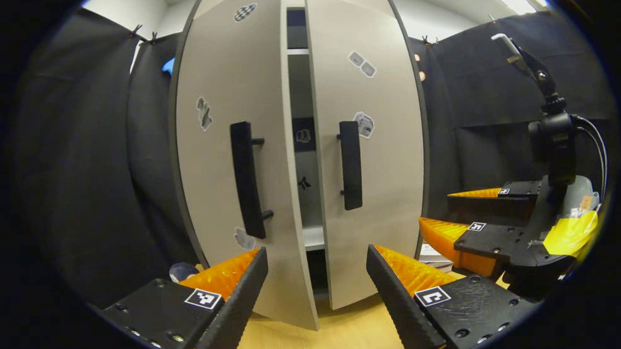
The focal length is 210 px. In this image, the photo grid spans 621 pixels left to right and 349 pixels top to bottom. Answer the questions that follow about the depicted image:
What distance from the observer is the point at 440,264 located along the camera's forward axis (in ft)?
1.31

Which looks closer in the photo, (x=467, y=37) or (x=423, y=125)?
(x=423, y=125)

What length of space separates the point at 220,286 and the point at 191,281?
0.065 ft

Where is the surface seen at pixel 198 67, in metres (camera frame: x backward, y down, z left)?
(-0.271, -0.209, 0.203)

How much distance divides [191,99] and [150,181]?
3.356 feet

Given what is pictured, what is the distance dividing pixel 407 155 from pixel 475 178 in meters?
1.47

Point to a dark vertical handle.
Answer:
[245, 179]

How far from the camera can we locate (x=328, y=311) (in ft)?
1.52

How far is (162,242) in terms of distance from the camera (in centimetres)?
99.8

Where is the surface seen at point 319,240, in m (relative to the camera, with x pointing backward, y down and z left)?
(-0.452, 0.176, -0.021)

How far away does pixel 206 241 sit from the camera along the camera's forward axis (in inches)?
13.71

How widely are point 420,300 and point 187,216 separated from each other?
0.43 m

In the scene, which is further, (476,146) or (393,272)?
(476,146)

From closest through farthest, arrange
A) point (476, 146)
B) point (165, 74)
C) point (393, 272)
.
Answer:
point (393, 272), point (165, 74), point (476, 146)

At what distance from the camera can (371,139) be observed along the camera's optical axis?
315 mm

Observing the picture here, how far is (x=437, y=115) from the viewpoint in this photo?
1.26 meters

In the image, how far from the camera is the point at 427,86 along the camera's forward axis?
121.7cm

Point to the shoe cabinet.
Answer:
[297, 140]

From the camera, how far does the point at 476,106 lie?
1097 mm
